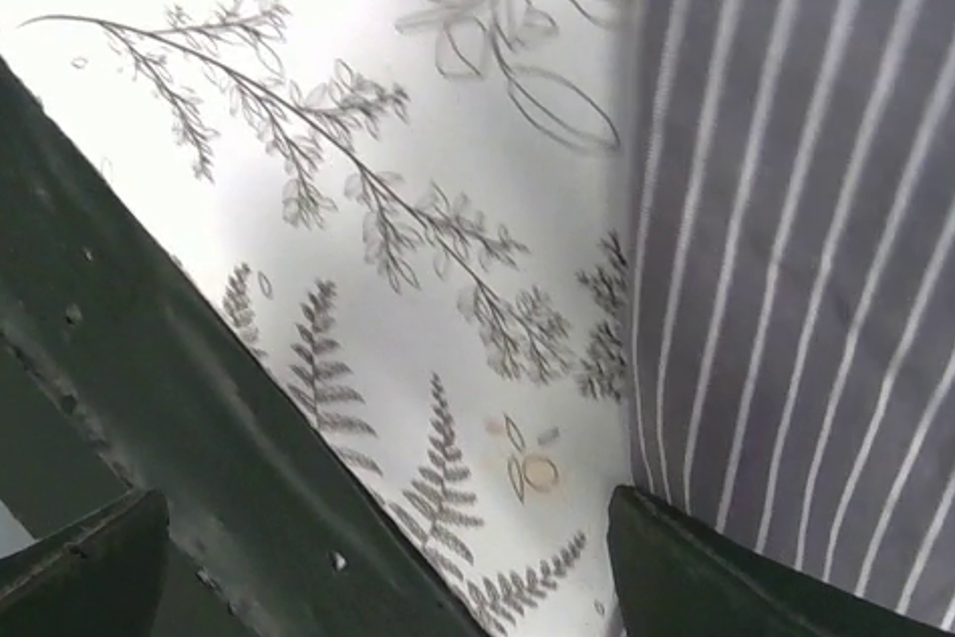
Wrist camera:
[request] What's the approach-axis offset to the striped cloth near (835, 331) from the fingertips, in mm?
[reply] 6
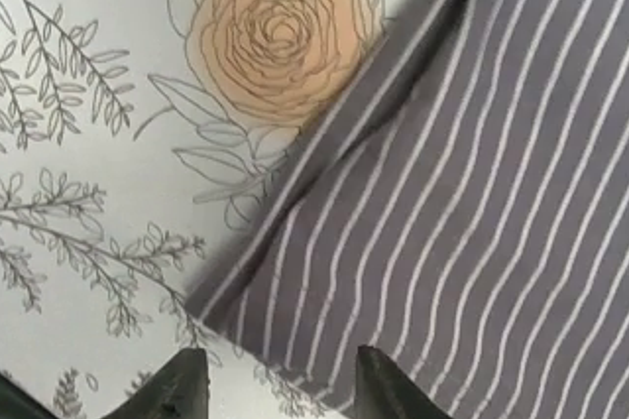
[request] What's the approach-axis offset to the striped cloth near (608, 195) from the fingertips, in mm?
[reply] 46
